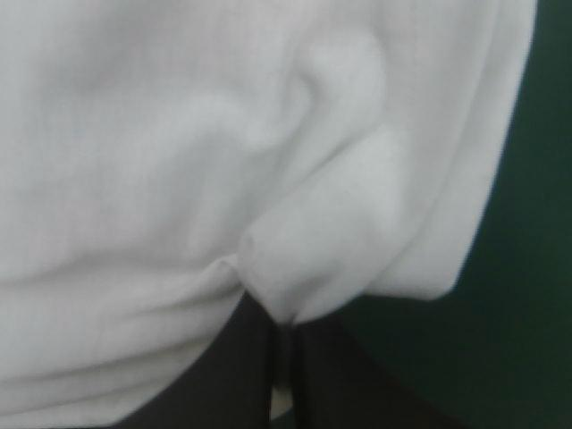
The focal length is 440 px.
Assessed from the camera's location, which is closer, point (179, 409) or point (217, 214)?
point (179, 409)

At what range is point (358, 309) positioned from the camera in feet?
0.372

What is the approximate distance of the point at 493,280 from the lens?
0.359ft

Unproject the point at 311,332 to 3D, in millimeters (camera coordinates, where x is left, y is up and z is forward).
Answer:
(-6, -28, 87)

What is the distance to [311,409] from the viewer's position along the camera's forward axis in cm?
6.4

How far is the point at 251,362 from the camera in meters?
0.077

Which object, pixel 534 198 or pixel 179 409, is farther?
pixel 534 198

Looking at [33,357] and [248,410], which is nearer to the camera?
[248,410]

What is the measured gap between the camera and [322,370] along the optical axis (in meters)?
0.074

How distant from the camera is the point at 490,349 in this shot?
11.8cm

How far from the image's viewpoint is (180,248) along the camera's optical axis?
4.26 inches

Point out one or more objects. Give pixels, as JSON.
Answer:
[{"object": "white T-shirt", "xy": [224, 152]}]

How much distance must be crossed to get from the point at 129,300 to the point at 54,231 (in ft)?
0.079

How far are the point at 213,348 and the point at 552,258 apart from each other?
0.269 ft

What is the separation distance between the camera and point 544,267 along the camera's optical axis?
0.107 metres

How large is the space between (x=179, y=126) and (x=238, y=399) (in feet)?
0.198

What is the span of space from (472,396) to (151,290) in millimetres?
93

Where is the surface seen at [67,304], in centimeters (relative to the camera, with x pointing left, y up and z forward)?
(5.3, -2.8, 11.0)
